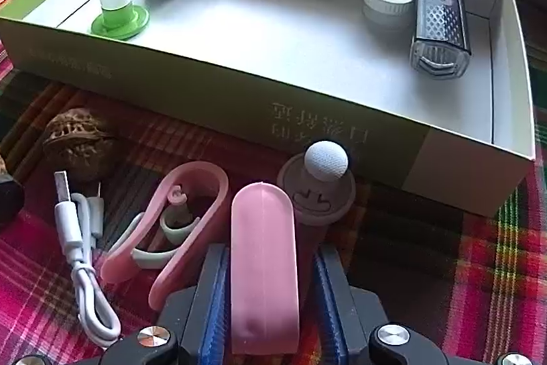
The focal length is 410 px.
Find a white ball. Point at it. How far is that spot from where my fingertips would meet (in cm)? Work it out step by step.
Where the fingertips would meet: pixel (271, 267), depth ≈ 12.9 cm
White ball: pixel (324, 159), depth ≈ 11.7 cm
Forward = object depth - fingertip depth = 11.7 - 12.9 = -1.2 cm
Right of the fingertips ≈ 1.5 cm
Down from the fingertips ≈ -3.5 cm
Straight-line distance = √(forward² + right² + down²) = √((-1.2)² + 1.5² + (-3.5)²) = 4.0 cm
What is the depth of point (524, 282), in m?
0.121
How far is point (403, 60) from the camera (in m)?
0.190
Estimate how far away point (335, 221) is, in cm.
13.9
